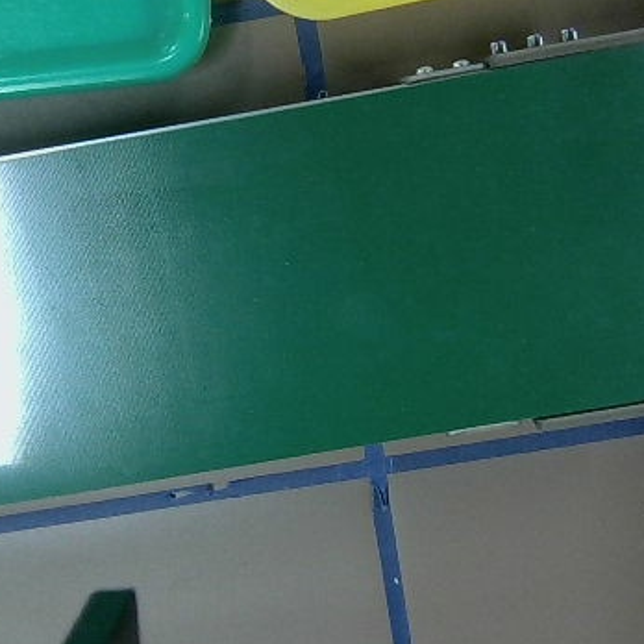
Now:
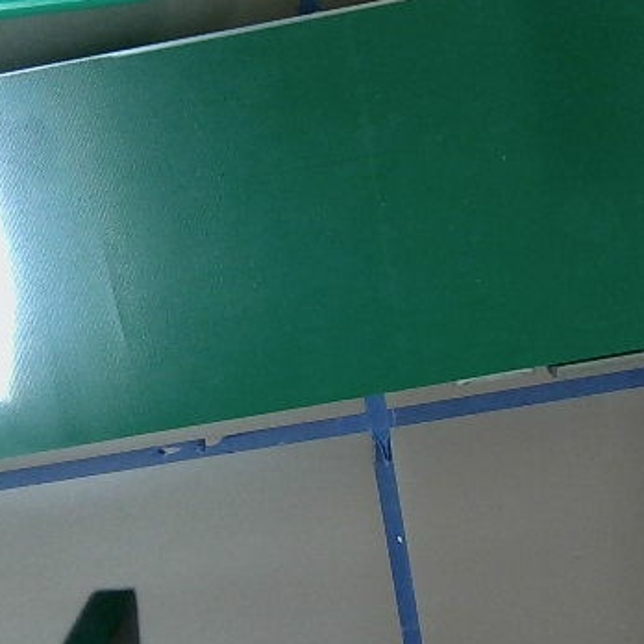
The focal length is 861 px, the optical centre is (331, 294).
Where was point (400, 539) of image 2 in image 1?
[397, 581]
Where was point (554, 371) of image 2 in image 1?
[539, 423]
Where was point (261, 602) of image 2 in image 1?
[264, 641]
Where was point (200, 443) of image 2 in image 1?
[209, 487]
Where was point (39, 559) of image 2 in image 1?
[53, 598]
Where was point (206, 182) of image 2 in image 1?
[221, 248]
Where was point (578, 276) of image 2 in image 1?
[560, 337]
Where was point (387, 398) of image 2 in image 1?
[385, 447]
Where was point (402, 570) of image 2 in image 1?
[398, 611]
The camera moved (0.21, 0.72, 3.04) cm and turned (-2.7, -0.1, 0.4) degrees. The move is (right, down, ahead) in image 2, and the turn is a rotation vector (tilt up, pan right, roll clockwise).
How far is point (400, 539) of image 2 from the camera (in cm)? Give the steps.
In image 1: (397, 581)
Lens distortion: small
Corrected for the turn = (397, 581) rotated by (2.7, 0.1, -0.4) degrees = (399, 536)
Parallax in y = 536 - 539 = -3 px, too small to triangulate
Depth by eye: about 44.5 cm
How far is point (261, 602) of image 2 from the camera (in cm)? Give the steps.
In image 1: (264, 641)
Lens distortion: small
Corrected for the turn = (264, 641) rotated by (2.7, 0.1, -0.4) degrees = (269, 595)
Parallax in x = 269 - 261 = 8 px, too small to triangulate
Depth by eye: about 45.6 cm
